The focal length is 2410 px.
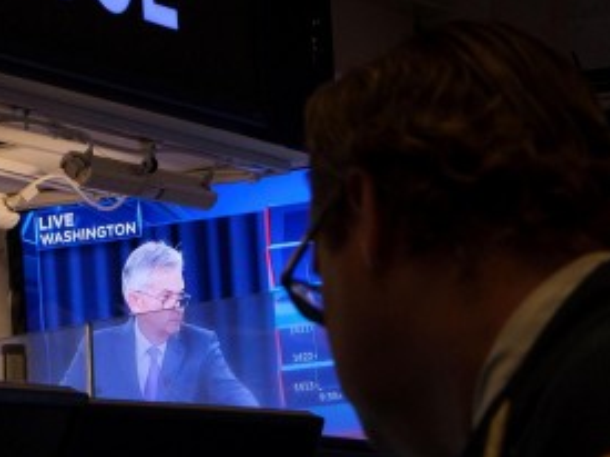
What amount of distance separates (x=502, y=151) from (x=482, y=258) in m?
0.06

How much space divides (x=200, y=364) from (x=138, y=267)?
8.50 feet

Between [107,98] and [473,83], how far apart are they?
398 cm

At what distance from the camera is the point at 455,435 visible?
142 centimetres

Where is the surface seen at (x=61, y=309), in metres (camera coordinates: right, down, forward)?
(-1.00, 0.33, 9.89)

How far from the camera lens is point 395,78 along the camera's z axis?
1.39 m

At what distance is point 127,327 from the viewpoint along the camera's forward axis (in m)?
6.86

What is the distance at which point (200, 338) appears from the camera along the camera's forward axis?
284 inches

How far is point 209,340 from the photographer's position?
23.8 feet

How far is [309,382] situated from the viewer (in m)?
8.58

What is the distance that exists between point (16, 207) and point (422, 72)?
25.4 ft

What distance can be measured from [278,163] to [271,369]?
1584mm

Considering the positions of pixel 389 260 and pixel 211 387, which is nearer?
pixel 389 260

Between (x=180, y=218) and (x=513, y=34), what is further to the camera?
(x=180, y=218)

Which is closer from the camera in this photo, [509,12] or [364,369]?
[364,369]

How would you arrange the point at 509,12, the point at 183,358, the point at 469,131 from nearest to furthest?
the point at 469,131, the point at 183,358, the point at 509,12

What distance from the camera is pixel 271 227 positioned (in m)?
9.35

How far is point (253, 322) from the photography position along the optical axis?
748 centimetres

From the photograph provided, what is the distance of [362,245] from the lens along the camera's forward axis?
1.41m

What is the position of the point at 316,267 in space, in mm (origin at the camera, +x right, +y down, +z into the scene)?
(7, 24, 1497)

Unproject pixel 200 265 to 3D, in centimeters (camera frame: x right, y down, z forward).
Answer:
(-41, 15, 956)

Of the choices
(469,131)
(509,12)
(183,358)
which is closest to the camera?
(469,131)

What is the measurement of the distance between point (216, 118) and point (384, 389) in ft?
13.7
